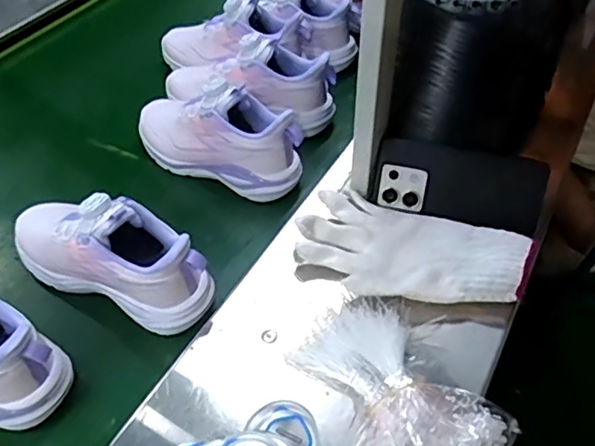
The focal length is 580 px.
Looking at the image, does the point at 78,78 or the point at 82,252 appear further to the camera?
the point at 78,78

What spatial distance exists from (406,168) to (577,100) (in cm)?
49.1

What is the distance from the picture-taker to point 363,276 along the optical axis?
0.526m

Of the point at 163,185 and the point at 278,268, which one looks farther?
the point at 163,185

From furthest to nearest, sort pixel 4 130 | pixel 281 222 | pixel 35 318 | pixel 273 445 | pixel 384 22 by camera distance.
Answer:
pixel 4 130
pixel 281 222
pixel 35 318
pixel 384 22
pixel 273 445

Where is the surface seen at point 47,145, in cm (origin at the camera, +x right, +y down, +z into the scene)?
(-31.5, -9.8, 73.5)

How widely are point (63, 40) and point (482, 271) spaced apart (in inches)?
28.07

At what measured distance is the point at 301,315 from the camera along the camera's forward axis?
523 millimetres

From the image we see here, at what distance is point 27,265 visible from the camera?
57.8cm

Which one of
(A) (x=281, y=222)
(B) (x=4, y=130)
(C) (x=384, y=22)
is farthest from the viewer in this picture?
(B) (x=4, y=130)

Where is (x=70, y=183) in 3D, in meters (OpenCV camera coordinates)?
(-0.268, -0.046, 0.689)

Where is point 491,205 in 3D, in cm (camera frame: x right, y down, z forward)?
(19.3, -1.7, 57.9)

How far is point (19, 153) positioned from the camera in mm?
726

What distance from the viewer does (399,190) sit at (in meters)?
0.596

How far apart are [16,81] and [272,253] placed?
1.630ft

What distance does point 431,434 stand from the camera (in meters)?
0.421

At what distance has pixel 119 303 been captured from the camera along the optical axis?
539 mm

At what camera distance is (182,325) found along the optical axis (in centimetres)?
53.1

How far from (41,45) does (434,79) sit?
0.613 metres

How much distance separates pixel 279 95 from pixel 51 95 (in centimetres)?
32.5

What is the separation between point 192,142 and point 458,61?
0.965ft

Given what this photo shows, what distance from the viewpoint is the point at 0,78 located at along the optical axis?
2.671ft

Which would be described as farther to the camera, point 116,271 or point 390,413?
point 116,271
